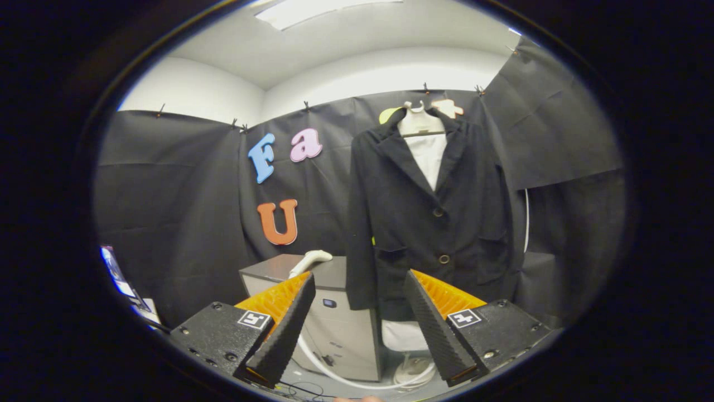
How far from the camera would you say the black jacket near (435, 217) is? Use mm. Answer in JSON. Answer: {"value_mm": 391}
How far is point (372, 291) from me, looking through this camera? Use mm. Answer in JSON. Answer: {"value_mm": 403}
The black jacket near (435, 217) is how far from point (239, 235)? Use mm. Answer in JSON. Answer: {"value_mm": 1187}
If you stretched a string from point (323, 196) straight to point (364, 150), how long would it be? Use mm. Answer in JSON. Answer: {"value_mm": 565}
